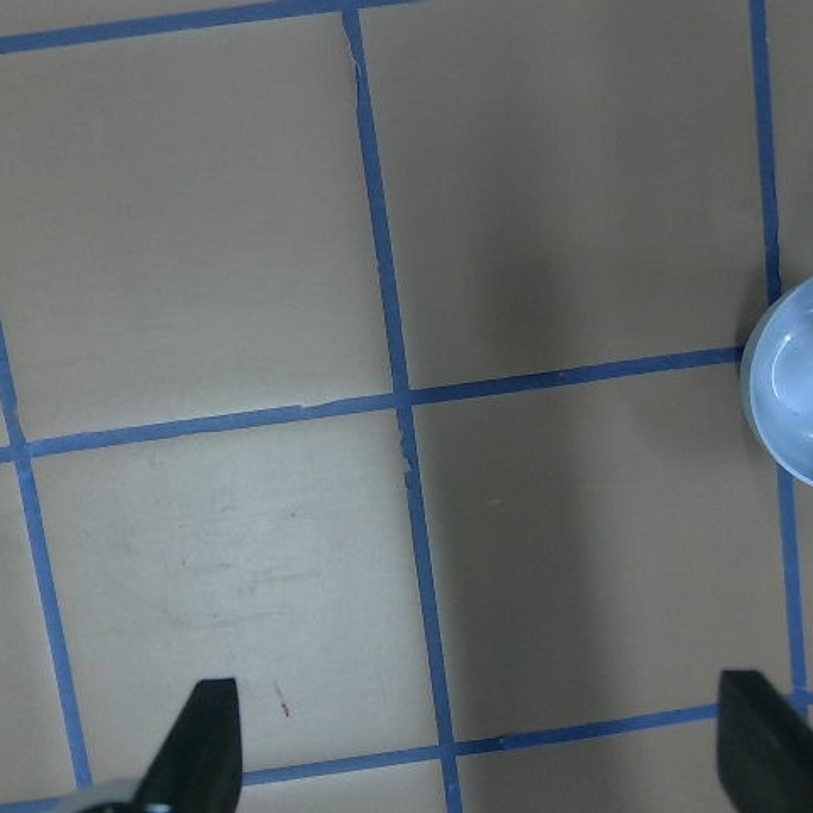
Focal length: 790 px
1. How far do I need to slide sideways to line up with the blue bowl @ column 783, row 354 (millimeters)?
212 mm right
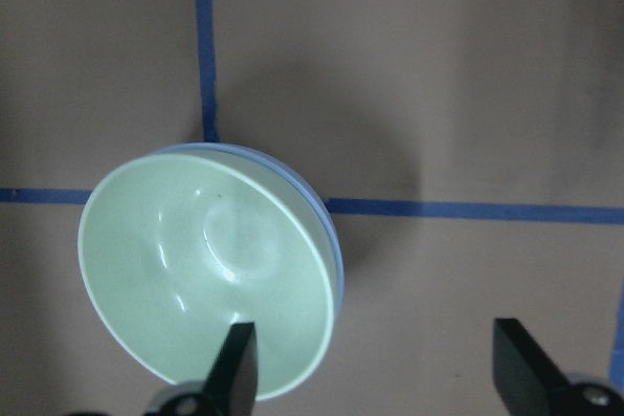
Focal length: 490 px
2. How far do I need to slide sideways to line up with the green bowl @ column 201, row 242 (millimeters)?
94 mm left
